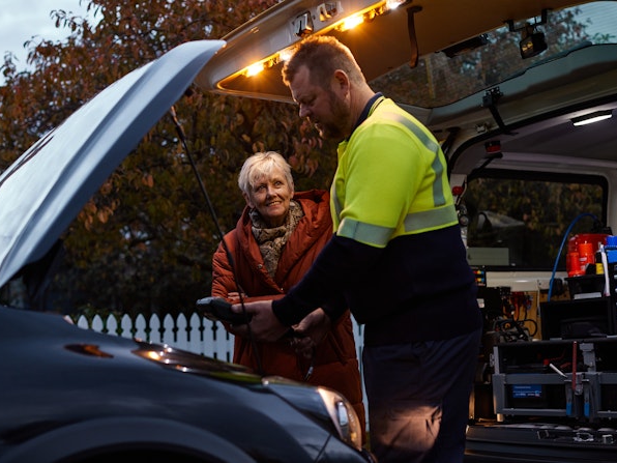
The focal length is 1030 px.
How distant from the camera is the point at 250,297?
172 inches

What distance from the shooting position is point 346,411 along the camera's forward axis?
2874 mm

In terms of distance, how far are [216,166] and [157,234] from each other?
2116 millimetres

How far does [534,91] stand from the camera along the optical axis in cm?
572

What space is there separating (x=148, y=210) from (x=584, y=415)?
25.3 feet

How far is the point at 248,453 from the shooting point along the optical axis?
8.31 feet

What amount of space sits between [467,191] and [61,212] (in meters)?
4.49

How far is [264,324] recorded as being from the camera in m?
3.64

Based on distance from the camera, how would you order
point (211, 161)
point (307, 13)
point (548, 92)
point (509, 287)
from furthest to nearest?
point (211, 161), point (509, 287), point (548, 92), point (307, 13)

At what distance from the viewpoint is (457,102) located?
6.06 metres

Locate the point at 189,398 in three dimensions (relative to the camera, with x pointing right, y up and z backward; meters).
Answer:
(-0.29, -0.41, -2.52)

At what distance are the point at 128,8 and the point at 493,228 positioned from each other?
21.4 feet

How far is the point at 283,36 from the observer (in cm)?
477

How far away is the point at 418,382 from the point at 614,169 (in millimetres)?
4568

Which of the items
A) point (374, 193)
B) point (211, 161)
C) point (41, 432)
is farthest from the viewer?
point (211, 161)

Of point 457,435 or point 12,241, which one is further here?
point 457,435

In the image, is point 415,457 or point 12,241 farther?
point 415,457

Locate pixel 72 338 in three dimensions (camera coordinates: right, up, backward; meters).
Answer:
(-0.58, -0.26, -2.53)

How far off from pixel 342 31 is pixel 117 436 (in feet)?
9.70

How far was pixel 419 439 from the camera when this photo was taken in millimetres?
3401

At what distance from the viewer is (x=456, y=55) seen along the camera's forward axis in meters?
5.44

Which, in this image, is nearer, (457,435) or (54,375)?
(54,375)

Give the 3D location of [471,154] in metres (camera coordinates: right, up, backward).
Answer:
(1.00, 0.47, -6.37)
